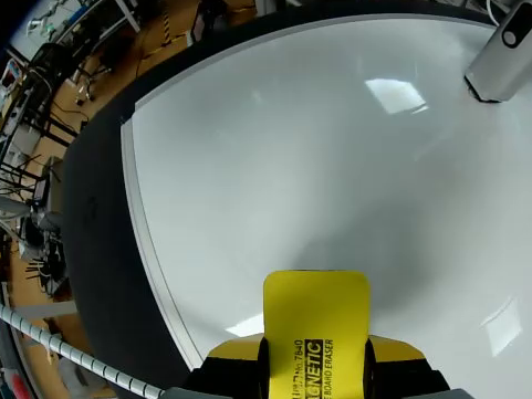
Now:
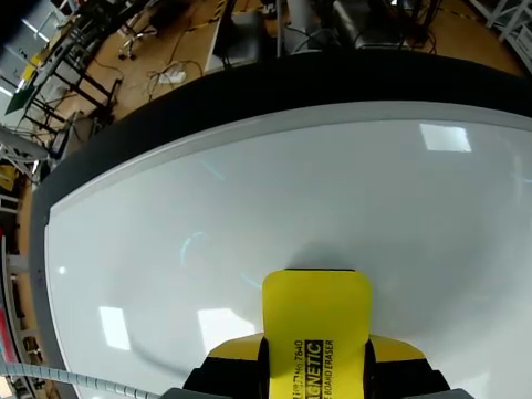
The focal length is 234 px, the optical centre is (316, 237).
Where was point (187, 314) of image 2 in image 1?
[393, 79]
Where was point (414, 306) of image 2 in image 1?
[480, 74]
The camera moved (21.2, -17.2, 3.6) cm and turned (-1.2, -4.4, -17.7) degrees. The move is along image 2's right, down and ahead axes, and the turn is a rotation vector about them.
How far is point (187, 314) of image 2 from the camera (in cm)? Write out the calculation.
Match in image 1: (393, 79)
Lens distortion: too large to triangulate
Depth ≈ 12.9 cm
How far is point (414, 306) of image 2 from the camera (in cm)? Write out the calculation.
Match in image 1: (480, 74)
Lens distortion: too large to triangulate
Depth ≈ 12.3 cm
